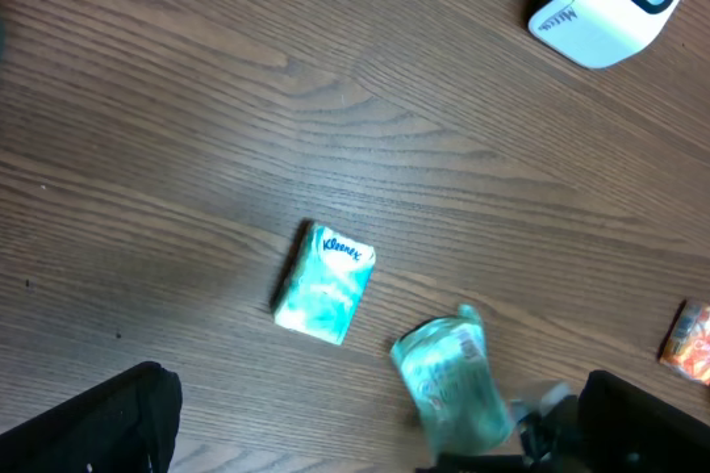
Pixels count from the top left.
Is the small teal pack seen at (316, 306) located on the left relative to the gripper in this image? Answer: Yes
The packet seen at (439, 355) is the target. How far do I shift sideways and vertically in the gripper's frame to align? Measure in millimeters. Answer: 52 millimeters right and 161 millimeters down
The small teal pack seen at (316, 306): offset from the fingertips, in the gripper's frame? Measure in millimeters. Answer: 40 millimeters left, 102 millimeters down and 173 millimeters forward
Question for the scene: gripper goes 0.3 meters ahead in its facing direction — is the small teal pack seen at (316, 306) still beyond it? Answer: No
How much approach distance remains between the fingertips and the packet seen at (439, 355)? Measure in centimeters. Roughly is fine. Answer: 19 centimeters
